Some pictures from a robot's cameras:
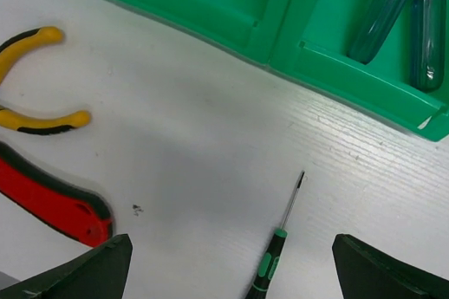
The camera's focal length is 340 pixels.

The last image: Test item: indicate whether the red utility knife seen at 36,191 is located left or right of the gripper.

Left, that's it.

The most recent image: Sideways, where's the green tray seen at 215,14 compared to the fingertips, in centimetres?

About 0.9cm left.

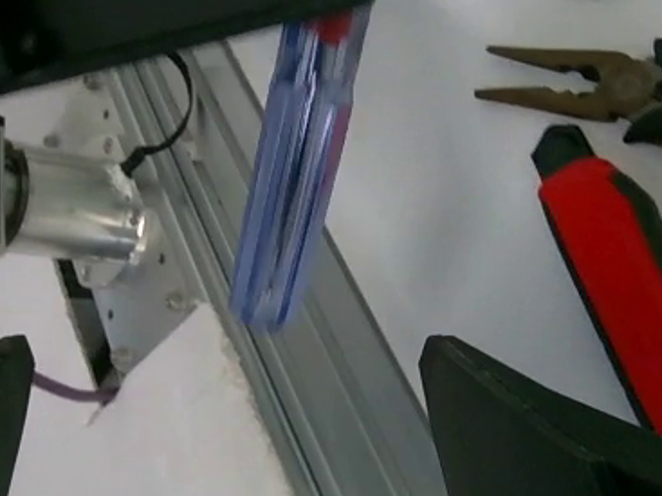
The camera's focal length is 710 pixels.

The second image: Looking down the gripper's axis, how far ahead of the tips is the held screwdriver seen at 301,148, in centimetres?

5.0cm.

